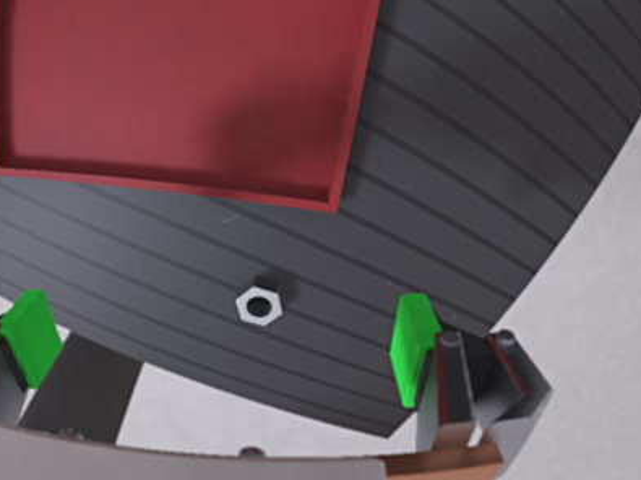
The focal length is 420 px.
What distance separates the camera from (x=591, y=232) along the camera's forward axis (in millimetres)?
977

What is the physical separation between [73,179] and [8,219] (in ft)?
0.187

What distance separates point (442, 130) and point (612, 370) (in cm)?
162.4

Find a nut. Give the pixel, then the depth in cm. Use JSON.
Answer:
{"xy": [258, 310], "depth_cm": 19.5}

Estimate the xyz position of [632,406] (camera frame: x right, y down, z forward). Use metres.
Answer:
(1.430, 0.728, 1.414)

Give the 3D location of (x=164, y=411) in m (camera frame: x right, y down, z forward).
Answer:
(-0.489, 0.538, 1.168)

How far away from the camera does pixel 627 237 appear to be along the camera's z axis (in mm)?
994

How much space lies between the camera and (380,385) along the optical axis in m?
0.231

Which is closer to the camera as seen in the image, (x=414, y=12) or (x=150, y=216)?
(x=414, y=12)

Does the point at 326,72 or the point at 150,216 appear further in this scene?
the point at 150,216

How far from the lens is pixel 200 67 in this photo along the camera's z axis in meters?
0.145

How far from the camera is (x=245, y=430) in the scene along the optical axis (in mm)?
1226

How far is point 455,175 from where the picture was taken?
0.575 ft

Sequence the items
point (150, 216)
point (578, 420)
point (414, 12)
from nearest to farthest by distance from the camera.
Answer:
point (414, 12) < point (150, 216) < point (578, 420)

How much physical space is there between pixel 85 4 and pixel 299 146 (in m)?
0.106

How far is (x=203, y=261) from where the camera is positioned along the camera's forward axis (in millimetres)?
186

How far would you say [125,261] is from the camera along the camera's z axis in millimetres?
183
